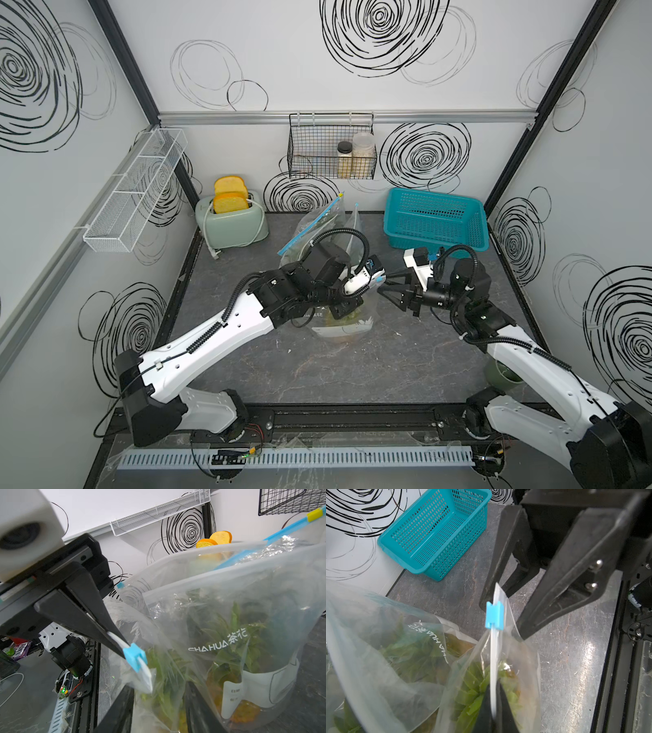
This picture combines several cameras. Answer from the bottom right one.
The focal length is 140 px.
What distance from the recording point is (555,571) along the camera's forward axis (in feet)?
0.26

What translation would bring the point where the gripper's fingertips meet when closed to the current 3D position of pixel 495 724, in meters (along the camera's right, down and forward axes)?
(-0.001, 0.001, -0.028)

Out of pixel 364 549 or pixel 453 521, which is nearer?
pixel 364 549

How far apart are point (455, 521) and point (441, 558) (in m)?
0.26

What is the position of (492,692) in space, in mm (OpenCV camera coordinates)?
(2, 44, 78)

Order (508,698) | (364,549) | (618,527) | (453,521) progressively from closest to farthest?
(618,527) → (508,698) → (364,549) → (453,521)

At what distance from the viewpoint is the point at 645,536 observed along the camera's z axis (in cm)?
7.5

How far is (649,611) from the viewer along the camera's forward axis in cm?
31.2

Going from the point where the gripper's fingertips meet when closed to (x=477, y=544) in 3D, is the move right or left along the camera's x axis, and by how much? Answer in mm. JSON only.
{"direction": "left", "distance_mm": 45}

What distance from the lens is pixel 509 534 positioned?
0.340 feet

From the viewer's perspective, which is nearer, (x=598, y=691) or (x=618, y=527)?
(x=618, y=527)

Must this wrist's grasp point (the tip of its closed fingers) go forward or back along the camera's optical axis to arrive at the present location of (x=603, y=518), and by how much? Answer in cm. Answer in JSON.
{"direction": "back", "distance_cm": 3.0}

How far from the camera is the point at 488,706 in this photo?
0.07 metres

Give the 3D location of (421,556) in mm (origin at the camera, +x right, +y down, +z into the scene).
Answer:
(-265, -202, 556)

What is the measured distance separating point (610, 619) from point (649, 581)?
4.11 inches

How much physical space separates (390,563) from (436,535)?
0.681 feet

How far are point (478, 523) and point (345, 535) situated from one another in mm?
397

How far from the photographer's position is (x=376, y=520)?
1.528ft

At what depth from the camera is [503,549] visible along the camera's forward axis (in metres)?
0.11

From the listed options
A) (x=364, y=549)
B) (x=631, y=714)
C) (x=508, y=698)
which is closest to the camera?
(x=508, y=698)

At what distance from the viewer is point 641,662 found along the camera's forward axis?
0.947ft

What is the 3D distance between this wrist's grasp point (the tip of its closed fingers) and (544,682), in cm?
28.2

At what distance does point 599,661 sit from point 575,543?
1.157 ft

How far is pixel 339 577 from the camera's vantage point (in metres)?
0.43

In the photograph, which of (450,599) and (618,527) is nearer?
(618,527)

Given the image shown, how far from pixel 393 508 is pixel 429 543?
14.2 centimetres

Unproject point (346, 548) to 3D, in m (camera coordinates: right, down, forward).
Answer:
(-0.424, -0.176, 0.427)
